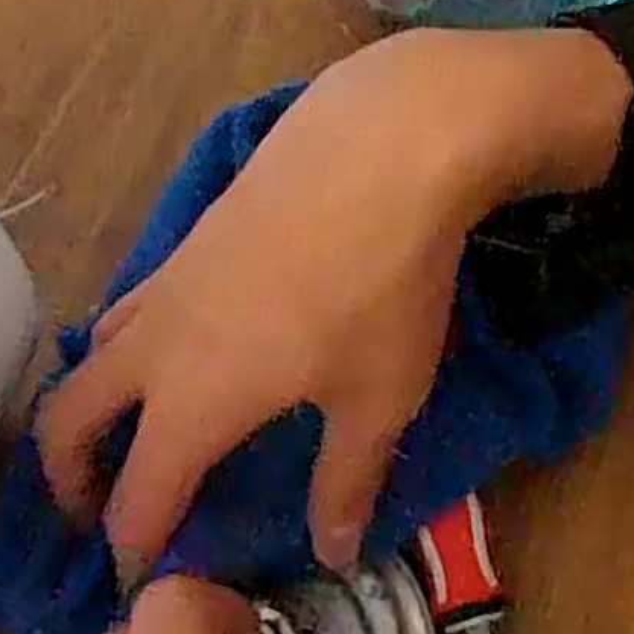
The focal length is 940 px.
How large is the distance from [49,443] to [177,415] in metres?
0.060

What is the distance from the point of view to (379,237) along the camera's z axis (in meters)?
0.225

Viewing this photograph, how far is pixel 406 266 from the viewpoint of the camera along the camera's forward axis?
0.229 metres

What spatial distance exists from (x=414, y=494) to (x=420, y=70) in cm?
14.0

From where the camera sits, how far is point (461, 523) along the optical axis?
30.9 cm

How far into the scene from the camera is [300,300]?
233 millimetres

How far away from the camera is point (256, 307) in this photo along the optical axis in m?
0.237

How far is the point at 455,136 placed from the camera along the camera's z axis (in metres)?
0.216

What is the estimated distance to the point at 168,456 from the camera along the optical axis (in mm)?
262

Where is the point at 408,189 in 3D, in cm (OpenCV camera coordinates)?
(2.2, -3.0, 22.0)

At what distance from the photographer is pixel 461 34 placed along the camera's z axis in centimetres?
24.1

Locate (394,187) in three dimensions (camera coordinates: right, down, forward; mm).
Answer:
(18, -30, 220)

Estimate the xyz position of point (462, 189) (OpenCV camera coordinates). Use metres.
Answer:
(0.035, -0.030, 0.222)

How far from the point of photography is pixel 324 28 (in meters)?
0.454
